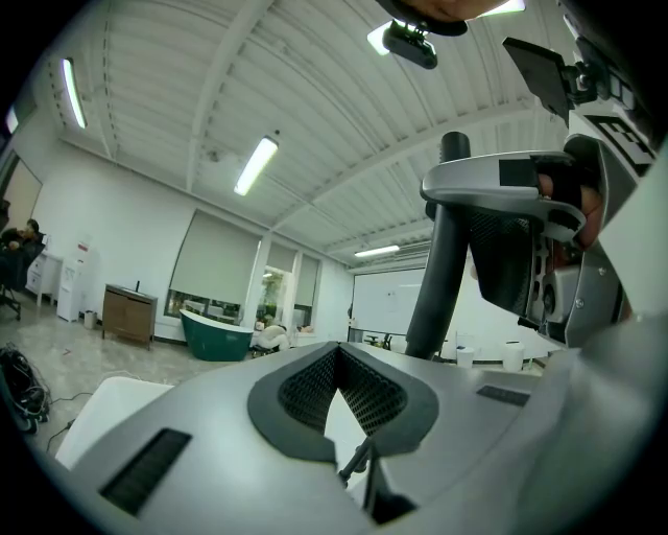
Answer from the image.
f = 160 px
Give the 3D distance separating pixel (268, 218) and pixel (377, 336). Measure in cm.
331.0 cm.
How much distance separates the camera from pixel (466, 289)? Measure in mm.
3068 mm.
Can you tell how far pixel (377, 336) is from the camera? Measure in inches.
108.5 in.
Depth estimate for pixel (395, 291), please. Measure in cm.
209.0 cm.
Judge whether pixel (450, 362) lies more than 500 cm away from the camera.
No.
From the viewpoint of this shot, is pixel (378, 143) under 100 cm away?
No.
